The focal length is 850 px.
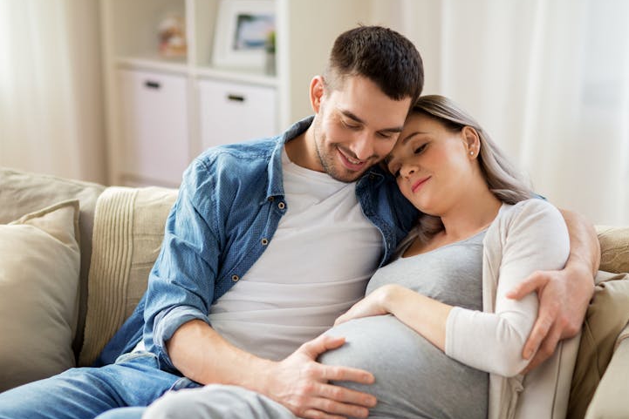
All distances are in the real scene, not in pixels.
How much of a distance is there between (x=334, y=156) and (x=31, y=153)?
7.18ft

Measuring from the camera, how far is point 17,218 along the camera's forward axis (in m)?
2.08

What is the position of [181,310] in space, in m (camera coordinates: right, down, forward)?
(-0.26, 0.20, 1.70)

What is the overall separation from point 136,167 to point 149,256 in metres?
1.98

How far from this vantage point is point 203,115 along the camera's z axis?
3593 mm

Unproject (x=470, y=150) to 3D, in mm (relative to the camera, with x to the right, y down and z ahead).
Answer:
(331, -126, 1809)

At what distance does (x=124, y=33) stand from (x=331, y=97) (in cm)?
227

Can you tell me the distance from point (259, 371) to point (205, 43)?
2.26 meters

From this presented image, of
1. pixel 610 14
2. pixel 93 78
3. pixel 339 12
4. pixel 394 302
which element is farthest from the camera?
pixel 93 78

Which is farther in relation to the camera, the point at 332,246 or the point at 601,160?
the point at 601,160

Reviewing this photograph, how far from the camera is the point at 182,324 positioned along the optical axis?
1.70m

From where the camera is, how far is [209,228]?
5.91 ft

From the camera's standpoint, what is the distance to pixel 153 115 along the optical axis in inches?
149

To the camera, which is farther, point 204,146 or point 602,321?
point 204,146

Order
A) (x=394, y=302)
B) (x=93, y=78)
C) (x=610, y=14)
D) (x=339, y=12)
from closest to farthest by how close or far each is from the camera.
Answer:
(x=394, y=302), (x=610, y=14), (x=339, y=12), (x=93, y=78)

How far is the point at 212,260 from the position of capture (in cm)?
179

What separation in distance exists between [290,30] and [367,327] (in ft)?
5.94

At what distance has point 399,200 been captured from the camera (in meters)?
1.94

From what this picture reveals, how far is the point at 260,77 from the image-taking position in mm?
3339

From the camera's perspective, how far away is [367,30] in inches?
71.7

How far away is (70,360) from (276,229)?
1.83 ft

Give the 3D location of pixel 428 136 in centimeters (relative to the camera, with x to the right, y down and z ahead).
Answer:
(24, -15, 180)

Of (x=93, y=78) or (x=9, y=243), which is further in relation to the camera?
(x=93, y=78)
